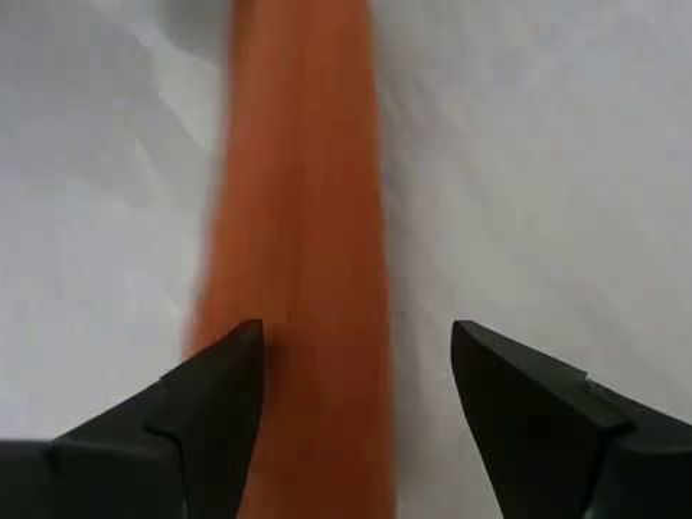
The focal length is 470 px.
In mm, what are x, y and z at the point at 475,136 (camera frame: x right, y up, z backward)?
(42, 40, -155)

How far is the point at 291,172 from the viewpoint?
0.16 metres

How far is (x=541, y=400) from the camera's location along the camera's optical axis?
75 millimetres

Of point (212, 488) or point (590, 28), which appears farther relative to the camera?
point (590, 28)

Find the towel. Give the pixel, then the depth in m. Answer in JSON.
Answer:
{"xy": [299, 216], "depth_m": 0.156}

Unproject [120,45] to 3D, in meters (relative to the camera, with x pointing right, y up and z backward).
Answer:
(-0.115, 0.109, -0.232)

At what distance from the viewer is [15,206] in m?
0.23

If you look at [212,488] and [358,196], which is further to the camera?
[358,196]

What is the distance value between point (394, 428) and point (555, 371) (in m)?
0.07

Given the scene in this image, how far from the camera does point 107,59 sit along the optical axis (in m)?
0.23

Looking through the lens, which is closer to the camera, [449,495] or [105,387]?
[449,495]

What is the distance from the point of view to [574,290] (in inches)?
5.23

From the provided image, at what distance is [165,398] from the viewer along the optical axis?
0.07 m

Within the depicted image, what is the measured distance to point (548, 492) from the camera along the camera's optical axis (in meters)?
0.07

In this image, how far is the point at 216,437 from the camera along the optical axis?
0.07m

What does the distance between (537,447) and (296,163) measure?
11.7 centimetres

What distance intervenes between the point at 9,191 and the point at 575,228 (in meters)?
0.26
